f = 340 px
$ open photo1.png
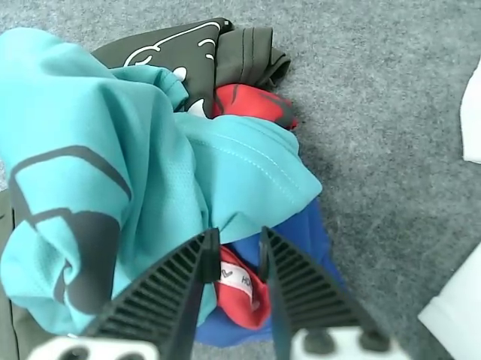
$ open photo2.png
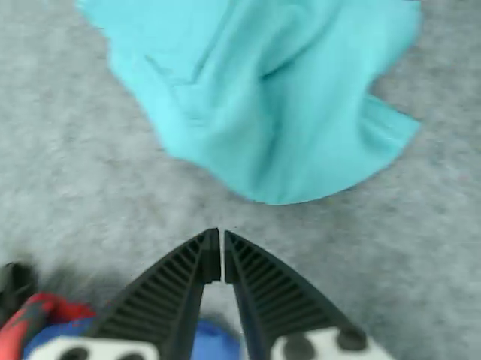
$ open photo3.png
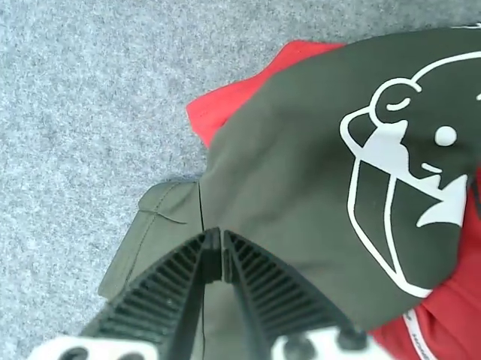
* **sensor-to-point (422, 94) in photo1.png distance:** 25 cm
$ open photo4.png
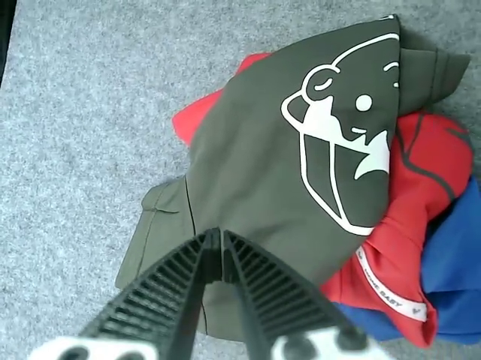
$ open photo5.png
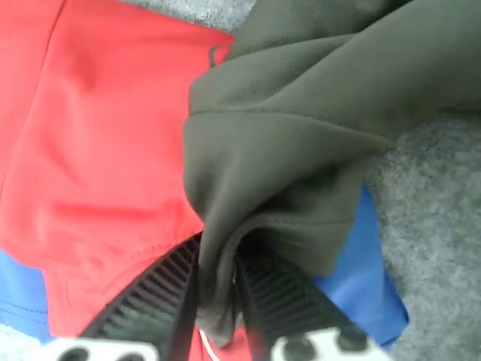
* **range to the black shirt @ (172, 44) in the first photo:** 22 cm
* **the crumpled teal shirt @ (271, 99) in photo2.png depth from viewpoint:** 22 cm
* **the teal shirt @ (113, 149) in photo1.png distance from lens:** 12 cm
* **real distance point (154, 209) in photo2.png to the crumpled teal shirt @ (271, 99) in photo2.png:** 12 cm
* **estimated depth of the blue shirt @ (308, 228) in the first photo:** 18 cm
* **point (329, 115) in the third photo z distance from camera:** 18 cm
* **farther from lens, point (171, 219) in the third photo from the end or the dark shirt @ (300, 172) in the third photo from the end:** point (171, 219) in the third photo from the end
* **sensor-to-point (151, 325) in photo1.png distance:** 8 cm
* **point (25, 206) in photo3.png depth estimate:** 28 cm
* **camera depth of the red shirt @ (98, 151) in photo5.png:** 13 cm
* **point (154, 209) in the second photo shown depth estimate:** 25 cm
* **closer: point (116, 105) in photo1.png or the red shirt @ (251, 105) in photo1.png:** point (116, 105) in photo1.png
